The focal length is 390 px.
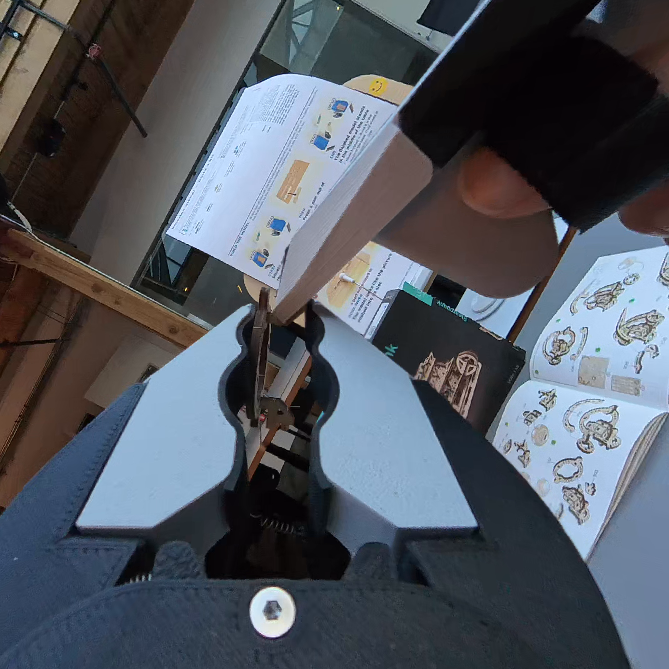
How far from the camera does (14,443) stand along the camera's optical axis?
4097mm

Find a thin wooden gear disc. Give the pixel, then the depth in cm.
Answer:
[261, 355], 13.0 cm

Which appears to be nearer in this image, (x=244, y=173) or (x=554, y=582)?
(x=554, y=582)

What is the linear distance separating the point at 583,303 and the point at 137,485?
1.504ft

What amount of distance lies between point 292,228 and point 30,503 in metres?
0.50

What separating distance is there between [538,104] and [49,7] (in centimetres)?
379.8

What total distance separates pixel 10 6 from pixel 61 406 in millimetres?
3715

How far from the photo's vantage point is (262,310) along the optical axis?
12.7 cm

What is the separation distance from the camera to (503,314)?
21.75 inches

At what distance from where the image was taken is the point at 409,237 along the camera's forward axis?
0.11 meters

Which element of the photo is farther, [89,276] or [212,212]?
[89,276]

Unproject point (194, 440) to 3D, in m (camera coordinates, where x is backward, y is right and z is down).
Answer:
(-0.076, -0.029, 0.022)

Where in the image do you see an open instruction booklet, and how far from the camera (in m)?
(604, 405), 0.349 m

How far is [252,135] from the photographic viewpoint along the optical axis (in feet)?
1.86

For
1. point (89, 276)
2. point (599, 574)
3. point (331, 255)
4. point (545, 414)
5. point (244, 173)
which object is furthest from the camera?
point (89, 276)

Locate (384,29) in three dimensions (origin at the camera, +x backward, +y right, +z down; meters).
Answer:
(-4.342, 0.488, -3.274)

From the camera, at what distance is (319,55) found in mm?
4225

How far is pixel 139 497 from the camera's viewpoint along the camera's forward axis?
0.210 ft

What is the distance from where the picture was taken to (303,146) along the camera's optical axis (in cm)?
53.5
